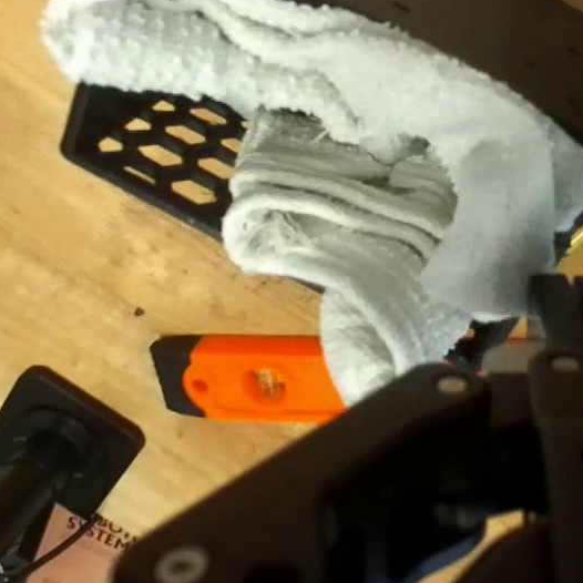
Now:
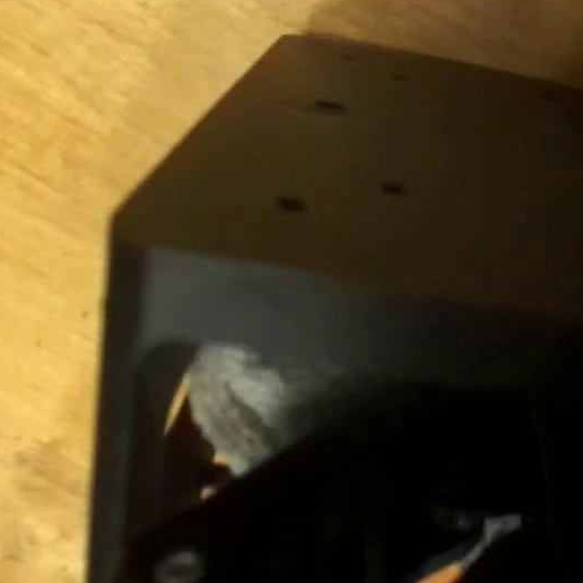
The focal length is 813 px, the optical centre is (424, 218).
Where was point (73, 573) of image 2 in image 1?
[156, 278]
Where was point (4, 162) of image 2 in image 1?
out of view
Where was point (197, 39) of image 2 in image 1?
out of view
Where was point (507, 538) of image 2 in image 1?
on the gripper
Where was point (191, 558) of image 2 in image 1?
on the gripper
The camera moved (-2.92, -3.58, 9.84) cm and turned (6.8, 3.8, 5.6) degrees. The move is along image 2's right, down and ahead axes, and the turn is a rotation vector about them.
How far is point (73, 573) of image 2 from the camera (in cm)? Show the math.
Same point in image 1: (156, 278)
Lens distortion: small
Corrected for the turn = (156, 278) rotated by (-6.8, -3.8, -5.6) degrees = (102, 409)
Shift in y = 409 − 573 = -164 px
Pixels from centre = 409 − 218 = 191 px
Depth = (focal length × move down − pixels from centre × move ahead) / shift = (813 × (-3.58) − 191 × 9.84) / (-164) = (-2910.54 − 1879.44) / (-164) = -4789.98 / (-164) = 29.2 cm
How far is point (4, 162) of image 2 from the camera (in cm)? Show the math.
Same point in image 1: out of view, so can't triangulate
Depth ≈ 23.8 cm
